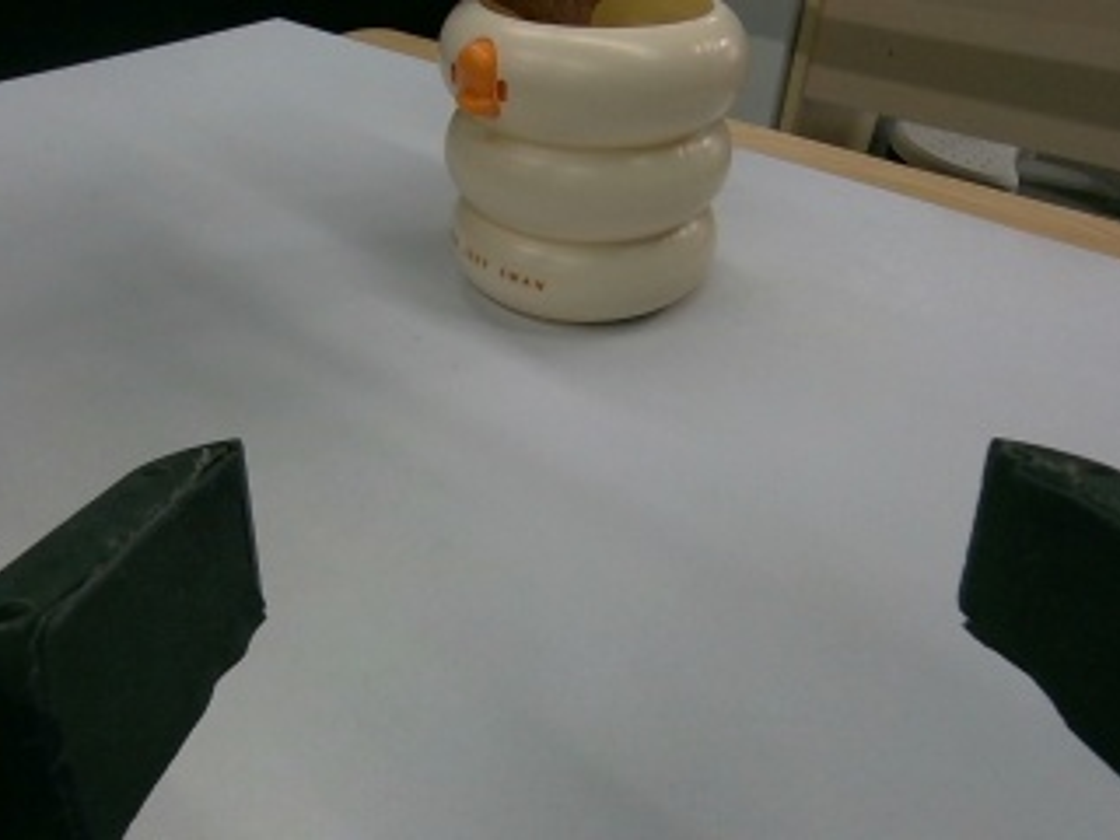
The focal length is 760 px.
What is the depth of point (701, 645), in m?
0.181
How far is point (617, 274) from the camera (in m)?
0.262
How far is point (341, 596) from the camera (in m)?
0.189
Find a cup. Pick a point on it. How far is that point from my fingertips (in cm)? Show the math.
Where the fingertips would meet: pixel (600, 477), depth ≈ 11.2 cm
Cup: pixel (596, 159), depth ≈ 23.8 cm
Ahead = object depth - fingertip depth = 23.8 - 11.2 = 12.6 cm
Right of the fingertips ≈ 0.9 cm
Down from the fingertips ≈ -9.1 cm
Straight-line distance = √(ahead² + right² + down²) = √(12.6² + 0.9² + (-9.1)²) = 15.6 cm
